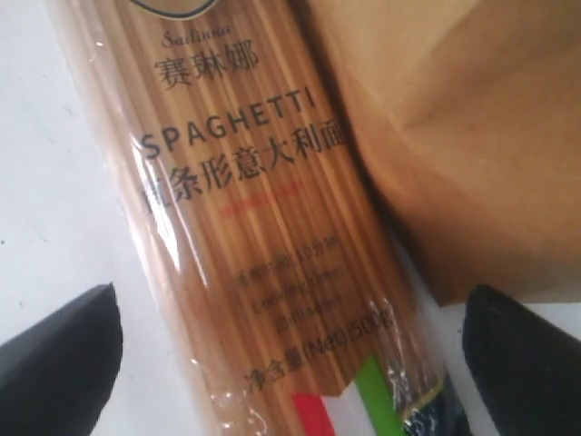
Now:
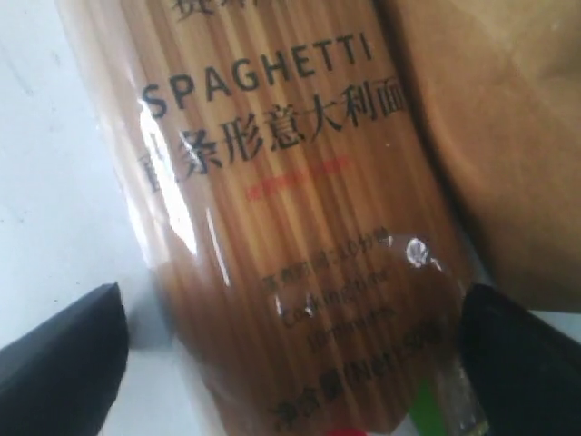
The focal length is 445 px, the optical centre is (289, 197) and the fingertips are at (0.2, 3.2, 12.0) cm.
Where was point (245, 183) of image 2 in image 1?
[220, 205]
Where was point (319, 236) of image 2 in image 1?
[279, 244]
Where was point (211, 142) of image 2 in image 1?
[194, 175]
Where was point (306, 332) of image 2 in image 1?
[272, 318]
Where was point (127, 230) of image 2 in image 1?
[128, 245]
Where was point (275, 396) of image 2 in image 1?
[248, 366]
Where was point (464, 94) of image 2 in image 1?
[373, 135]
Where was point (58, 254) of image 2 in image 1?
[73, 265]
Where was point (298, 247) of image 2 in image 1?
[262, 252]
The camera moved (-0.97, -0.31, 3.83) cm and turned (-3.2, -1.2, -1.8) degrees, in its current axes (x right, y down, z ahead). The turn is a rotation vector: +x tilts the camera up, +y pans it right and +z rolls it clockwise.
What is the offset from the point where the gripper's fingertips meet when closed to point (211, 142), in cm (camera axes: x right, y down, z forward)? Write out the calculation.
Same point in image 1: (194, 175)
Lens distortion: small, but the parallax is too slight for a reliable depth
Depth by eye: about 10.7 cm
Right of the camera = (x - centre x) * depth / focal length = (211 - 289) * 10.7 / 445 = -1.9 cm
Down from the camera = (y - centre y) * depth / focal length = (142 - 197) * 10.7 / 445 = -1.3 cm
Offset = (right, down, depth) - fingertips = (-1.9, -1.3, 10.7) - (0.2, 3.2, 12.0) = (-2.1, -4.5, -1.3) cm
Is that point where the fingertips would close? no
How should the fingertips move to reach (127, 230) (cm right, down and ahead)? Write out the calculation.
Same point in image 1: (128, 245)
Lens distortion: small
With the camera's turn undone = (128, 245) rotated by (3.2, 1.2, 1.8) degrees = (138, 215)
Shift in y = 215 - 230 = -15 px
Pixels from centre = 215 - 197 = 18 px
Depth = (focal length * move down - pixels from centre * move ahead) / shift = (445 * (-0.31) - 18 * 3.83) / (-15) = (-137.95 - 68.94) / (-15) = -206.89 / (-15) = 13.8 cm
Right of the camera = (x - centre x) * depth / focal length = (127 - 289) * 13.8 / 445 = -5.0 cm
Down from the camera = (y - centre y) * depth / focal length = (230 - 197) * 13.8 / 445 = 1.0 cm
Offset = (right, down, depth) - fingertips = (-5.0, 1.0, 13.8) - (0.2, 3.2, 12.0) = (-5.2, -2.2, 1.8) cm
Is that point where the fingertips would close? no
